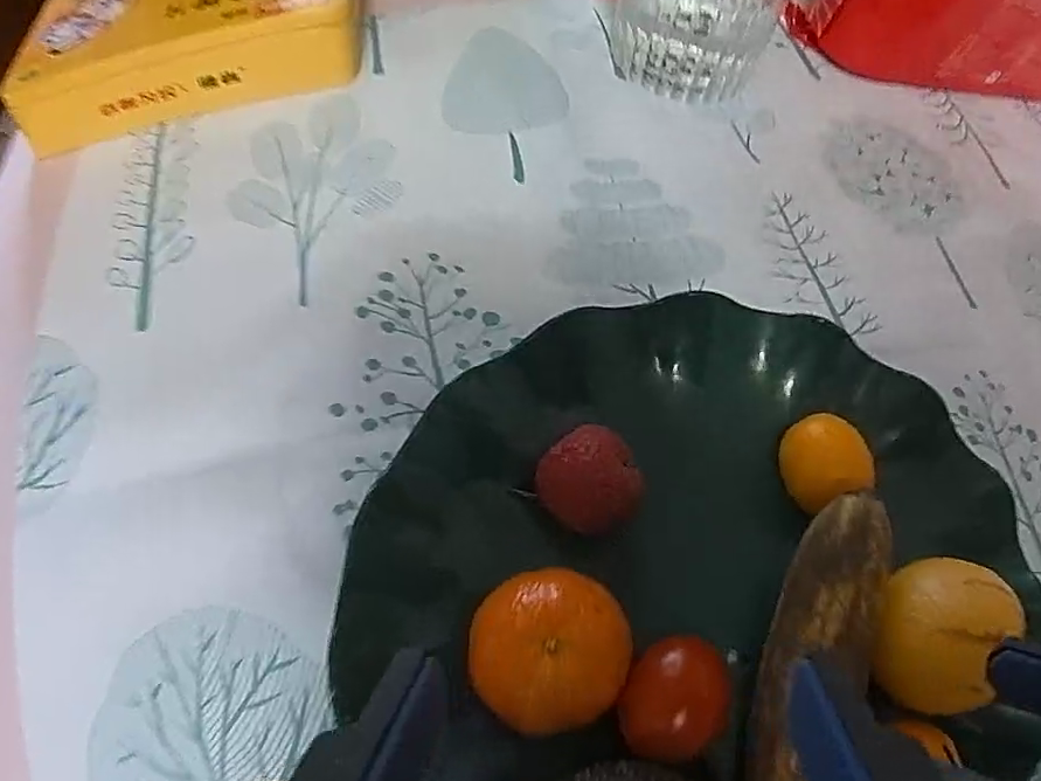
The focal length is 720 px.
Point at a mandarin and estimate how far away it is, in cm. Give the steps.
Pixel: (549, 649)
Edges: (549, 567), (549, 734)
Size in the image = 734 - 567 = 167 px
Actual size: about 4.6 cm
Depth = focal length * actual size / size in the image = 720 * 4.6 / 167 = 19.8 cm
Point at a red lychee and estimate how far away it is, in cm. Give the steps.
Pixel: (590, 479)
Edges: (552, 443), (628, 519)
Size in the image = sqrt((628 - 552)^2 + (519 - 443)^2) = 107 px
Actual size: about 3.3 cm
Depth = focal length * actual size / size in the image = 720 * 3.3 / 107 = 22.2 cm
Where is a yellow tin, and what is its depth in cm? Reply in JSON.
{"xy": [193, 33], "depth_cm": 23.1}
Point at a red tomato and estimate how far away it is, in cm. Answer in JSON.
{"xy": [674, 699], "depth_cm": 19.1}
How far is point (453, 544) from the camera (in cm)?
21.4
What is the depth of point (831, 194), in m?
0.311
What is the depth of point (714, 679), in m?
0.197
